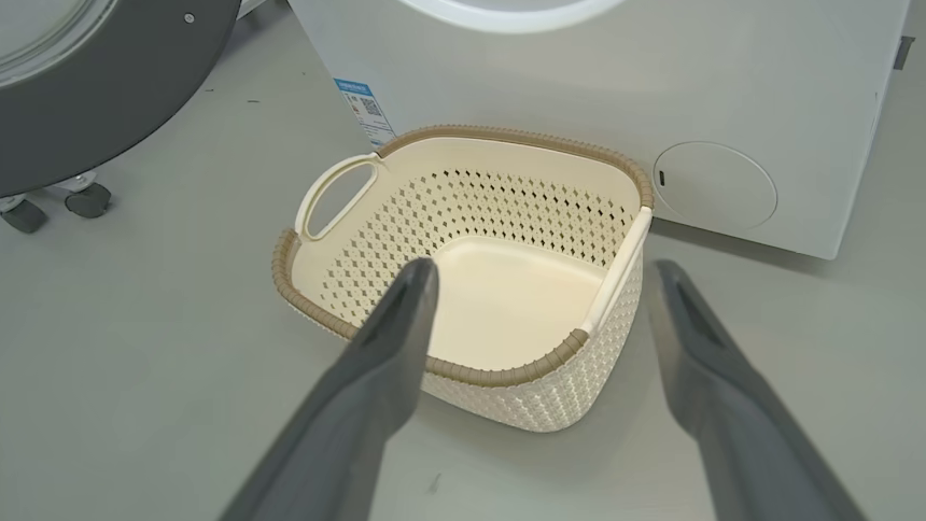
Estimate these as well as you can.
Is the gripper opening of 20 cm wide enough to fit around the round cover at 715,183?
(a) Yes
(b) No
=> (a)
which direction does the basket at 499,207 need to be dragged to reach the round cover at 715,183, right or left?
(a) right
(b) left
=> (a)
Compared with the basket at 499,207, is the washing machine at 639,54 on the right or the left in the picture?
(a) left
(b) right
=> (b)
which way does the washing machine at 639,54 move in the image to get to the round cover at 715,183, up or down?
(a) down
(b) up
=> (a)
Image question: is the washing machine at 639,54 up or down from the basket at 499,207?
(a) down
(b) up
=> (b)
